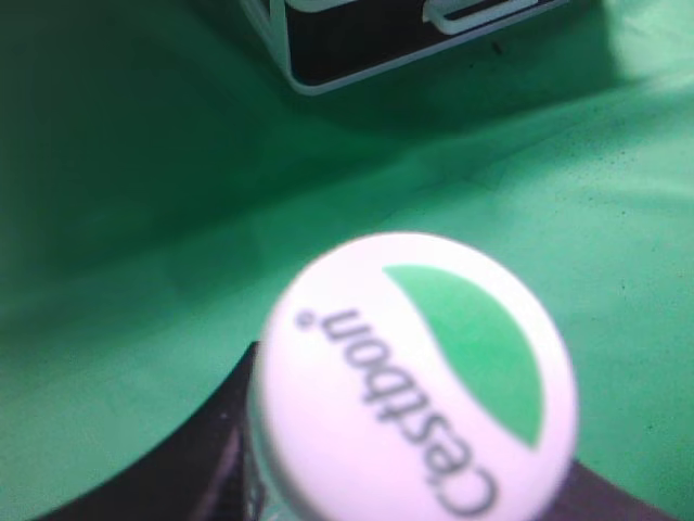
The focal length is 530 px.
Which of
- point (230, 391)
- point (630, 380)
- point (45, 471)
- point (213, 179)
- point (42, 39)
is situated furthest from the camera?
point (42, 39)

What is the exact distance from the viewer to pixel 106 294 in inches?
15.32

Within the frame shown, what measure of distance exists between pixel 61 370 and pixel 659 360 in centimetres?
42.3

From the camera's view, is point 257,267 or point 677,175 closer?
point 257,267

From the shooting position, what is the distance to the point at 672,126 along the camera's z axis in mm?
484

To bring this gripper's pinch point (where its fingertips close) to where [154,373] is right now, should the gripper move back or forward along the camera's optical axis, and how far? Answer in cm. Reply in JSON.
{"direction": "forward", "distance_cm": 24.7}

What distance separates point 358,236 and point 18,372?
0.255 metres

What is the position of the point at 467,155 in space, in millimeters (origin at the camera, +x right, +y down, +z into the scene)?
(103, -74, 454)

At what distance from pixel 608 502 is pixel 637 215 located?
1.435ft

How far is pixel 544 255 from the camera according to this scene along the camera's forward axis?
1.392 ft

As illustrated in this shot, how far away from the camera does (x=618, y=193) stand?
453 mm

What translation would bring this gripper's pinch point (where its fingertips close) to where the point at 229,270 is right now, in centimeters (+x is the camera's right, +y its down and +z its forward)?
(-9.1, -1.1, 28.2)

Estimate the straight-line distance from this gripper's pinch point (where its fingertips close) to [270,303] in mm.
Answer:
280

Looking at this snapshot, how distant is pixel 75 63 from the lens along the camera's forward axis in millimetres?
479

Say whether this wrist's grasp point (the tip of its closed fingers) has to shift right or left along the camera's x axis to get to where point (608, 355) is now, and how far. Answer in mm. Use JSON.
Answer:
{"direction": "right", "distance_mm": 189}

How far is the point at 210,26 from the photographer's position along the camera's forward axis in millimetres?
509

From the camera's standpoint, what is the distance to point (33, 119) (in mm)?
450

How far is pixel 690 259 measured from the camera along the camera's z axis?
0.430 meters

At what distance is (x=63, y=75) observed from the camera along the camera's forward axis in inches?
18.61

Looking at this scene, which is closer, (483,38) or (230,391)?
(230,391)

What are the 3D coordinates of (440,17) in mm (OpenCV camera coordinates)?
(78, -188, 450)

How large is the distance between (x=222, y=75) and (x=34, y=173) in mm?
176

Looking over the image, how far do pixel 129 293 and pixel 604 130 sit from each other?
0.419 m

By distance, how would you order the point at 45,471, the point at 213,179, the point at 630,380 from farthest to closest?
1. the point at 213,179
2. the point at 630,380
3. the point at 45,471

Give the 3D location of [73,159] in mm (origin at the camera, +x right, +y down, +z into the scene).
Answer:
(-222, -68, 436)

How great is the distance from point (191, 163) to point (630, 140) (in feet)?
1.252

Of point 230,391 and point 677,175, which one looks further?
point 677,175
